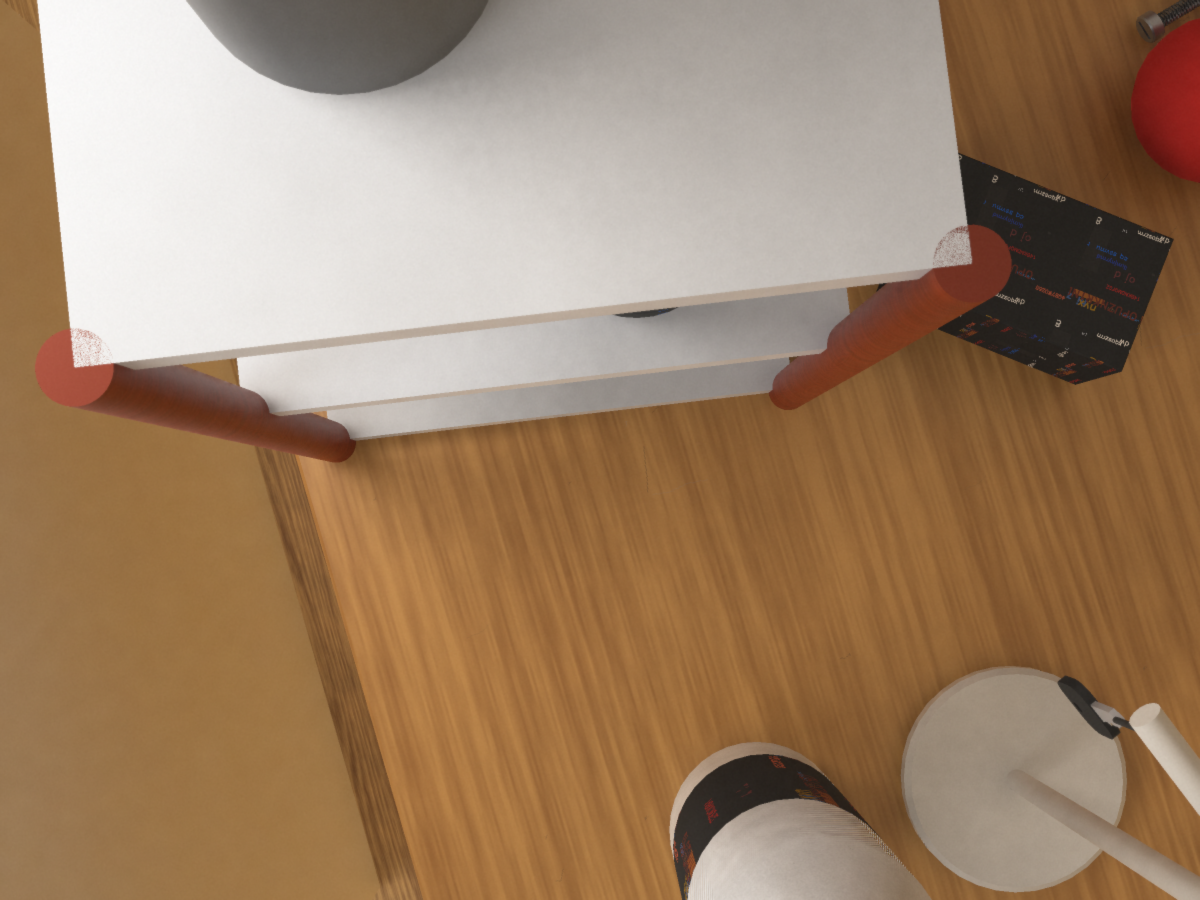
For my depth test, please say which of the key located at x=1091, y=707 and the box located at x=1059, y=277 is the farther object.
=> the box
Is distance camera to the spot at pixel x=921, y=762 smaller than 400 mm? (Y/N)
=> N
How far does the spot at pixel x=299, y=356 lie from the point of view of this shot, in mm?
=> ~571 mm
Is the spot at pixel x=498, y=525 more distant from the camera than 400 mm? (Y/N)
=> Y
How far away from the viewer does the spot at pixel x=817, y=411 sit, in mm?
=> ~770 mm
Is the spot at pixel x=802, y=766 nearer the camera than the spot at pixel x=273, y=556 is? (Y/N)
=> Y
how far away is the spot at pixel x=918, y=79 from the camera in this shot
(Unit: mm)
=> ~391 mm
